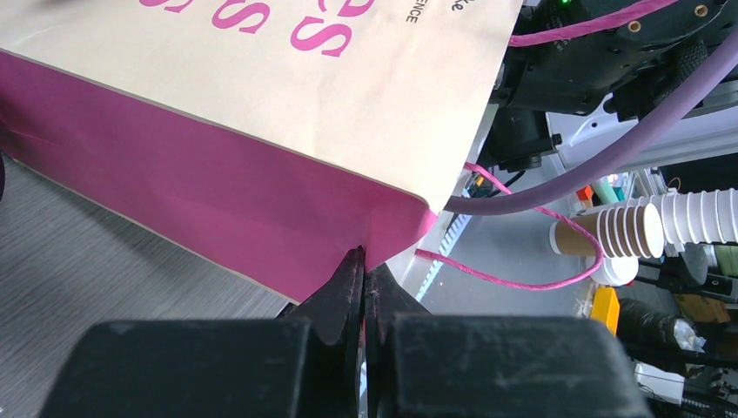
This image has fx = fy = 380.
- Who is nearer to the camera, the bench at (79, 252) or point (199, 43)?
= point (199, 43)
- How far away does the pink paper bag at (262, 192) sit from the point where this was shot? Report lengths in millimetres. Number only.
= 142
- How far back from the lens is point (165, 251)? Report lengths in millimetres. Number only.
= 300
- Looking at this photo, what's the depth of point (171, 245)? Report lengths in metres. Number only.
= 0.30
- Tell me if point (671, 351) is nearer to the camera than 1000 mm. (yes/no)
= no
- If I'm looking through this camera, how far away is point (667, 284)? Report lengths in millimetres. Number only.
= 1803
